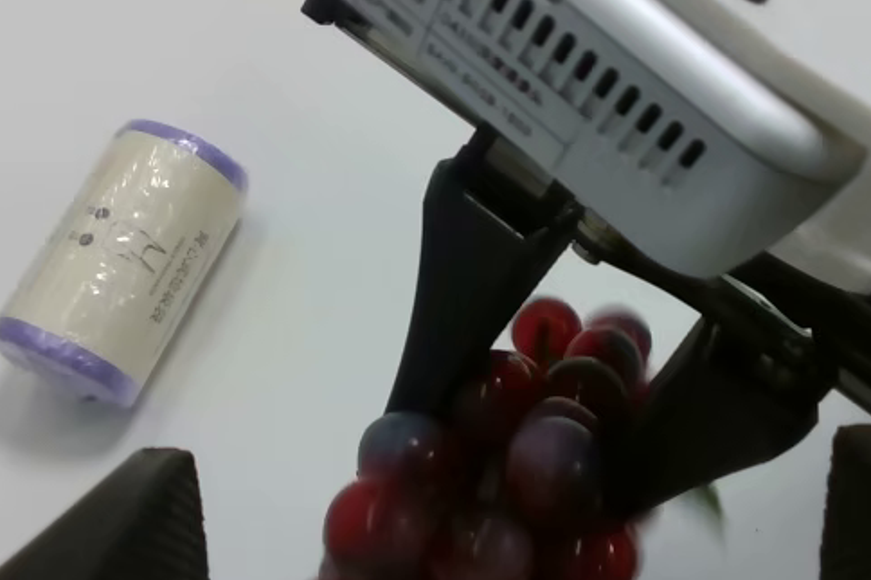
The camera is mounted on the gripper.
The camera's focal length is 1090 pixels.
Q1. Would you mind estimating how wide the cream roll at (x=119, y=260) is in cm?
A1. 6.4

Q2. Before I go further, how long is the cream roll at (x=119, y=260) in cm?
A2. 11.7

